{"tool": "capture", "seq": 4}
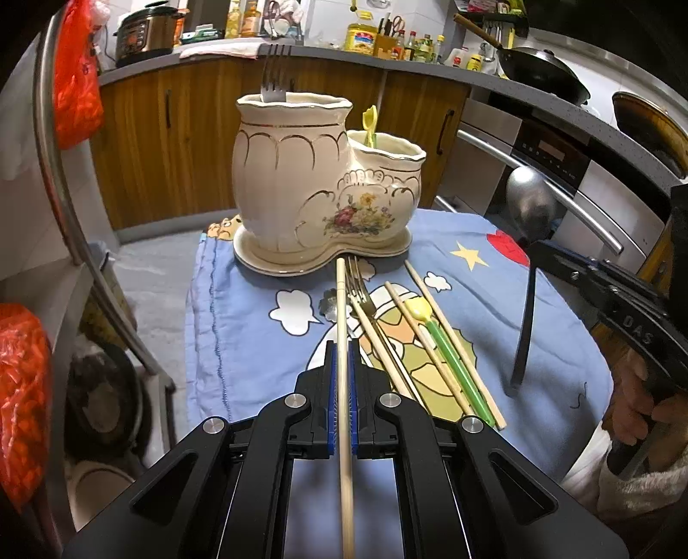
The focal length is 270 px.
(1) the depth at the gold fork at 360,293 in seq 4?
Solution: 23.8 centimeters
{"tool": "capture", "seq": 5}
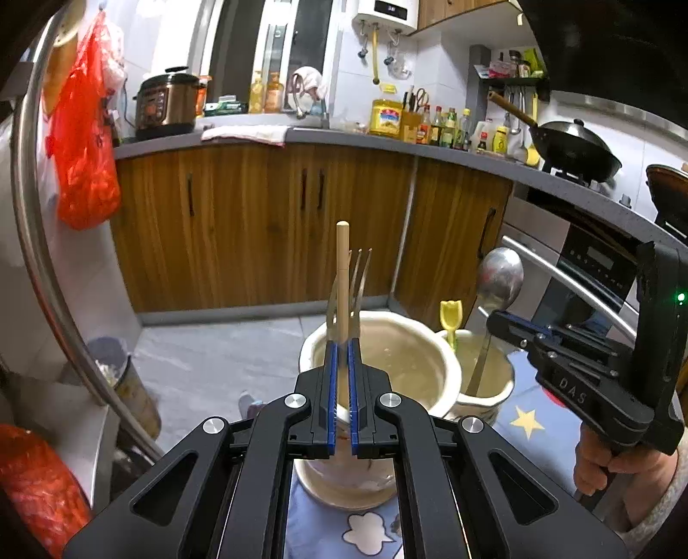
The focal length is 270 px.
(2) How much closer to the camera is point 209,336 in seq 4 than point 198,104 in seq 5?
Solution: 83.5 centimeters
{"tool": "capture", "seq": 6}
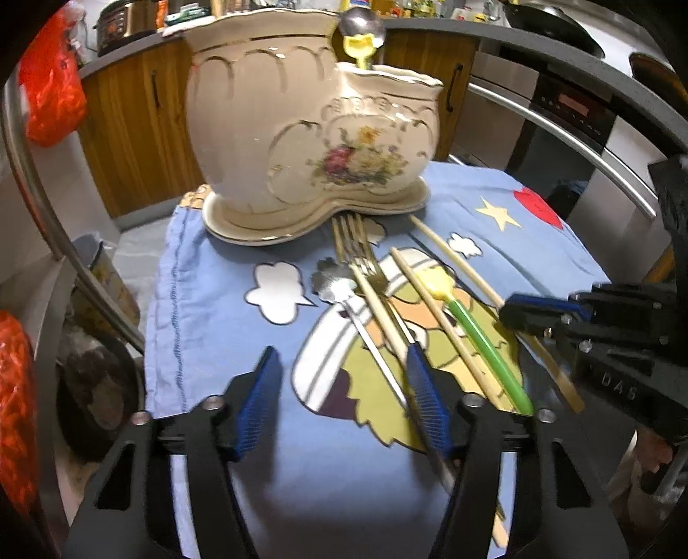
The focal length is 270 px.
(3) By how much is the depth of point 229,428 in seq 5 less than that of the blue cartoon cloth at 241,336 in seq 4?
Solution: 12.3 centimeters
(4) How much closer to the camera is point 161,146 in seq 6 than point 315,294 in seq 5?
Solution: 42.9 centimeters
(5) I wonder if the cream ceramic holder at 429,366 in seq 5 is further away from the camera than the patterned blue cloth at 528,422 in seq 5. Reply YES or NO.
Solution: NO
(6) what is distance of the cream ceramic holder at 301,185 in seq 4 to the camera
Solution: 16.6 centimeters
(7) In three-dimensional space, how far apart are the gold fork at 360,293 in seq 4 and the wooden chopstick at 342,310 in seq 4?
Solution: 9.6 centimeters
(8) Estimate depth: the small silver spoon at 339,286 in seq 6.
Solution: 16.6 centimeters
